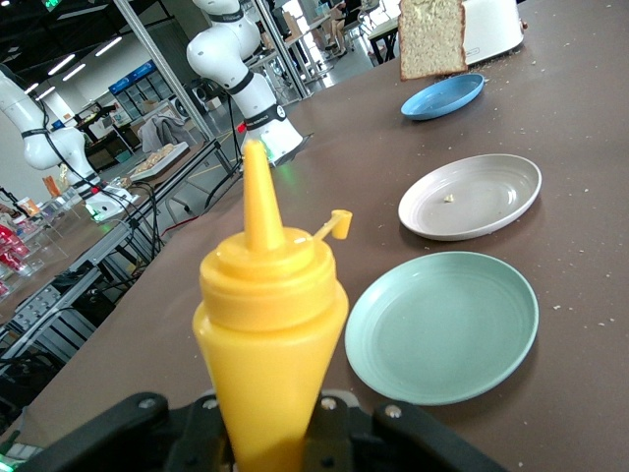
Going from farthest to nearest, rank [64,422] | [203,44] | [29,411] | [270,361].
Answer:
1. [203,44]
2. [29,411]
3. [64,422]
4. [270,361]

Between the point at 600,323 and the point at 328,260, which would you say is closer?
the point at 328,260

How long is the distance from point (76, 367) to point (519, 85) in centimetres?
107.1

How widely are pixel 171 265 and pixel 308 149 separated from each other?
20.02 inches

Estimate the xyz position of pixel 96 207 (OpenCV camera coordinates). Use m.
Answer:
(-0.966, -0.131, 1.656)

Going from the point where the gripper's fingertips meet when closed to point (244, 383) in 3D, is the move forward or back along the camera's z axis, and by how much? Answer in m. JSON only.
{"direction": "back", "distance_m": 0.065}

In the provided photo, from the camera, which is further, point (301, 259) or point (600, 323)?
point (600, 323)

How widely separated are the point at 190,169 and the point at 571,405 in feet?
6.250

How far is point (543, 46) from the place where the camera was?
3.051 ft

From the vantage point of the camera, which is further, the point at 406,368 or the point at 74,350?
the point at 74,350

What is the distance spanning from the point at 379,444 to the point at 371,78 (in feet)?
5.122

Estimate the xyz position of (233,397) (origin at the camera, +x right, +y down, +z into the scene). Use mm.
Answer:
(-22, 43, 102)

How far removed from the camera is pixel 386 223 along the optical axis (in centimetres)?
62.6

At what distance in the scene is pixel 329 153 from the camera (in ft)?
3.357

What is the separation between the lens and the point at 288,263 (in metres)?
0.095

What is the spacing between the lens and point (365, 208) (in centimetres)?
69.9

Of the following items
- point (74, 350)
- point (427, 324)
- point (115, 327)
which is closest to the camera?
point (427, 324)

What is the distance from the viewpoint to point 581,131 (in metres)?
0.580

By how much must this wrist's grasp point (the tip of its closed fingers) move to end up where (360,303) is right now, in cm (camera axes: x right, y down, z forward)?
(6.3, 2.0, 30.2)

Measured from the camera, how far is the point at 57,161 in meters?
1.557

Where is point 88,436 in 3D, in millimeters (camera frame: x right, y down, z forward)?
(-57, 50, 95)

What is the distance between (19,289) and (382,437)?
1744mm

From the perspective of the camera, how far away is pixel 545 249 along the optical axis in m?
0.432

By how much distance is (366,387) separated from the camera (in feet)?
1.307

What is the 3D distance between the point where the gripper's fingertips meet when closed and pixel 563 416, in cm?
25.4

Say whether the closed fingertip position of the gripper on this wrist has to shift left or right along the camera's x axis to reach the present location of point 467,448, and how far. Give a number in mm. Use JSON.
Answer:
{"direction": "right", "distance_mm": 49}

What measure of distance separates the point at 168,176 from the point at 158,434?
1891 millimetres
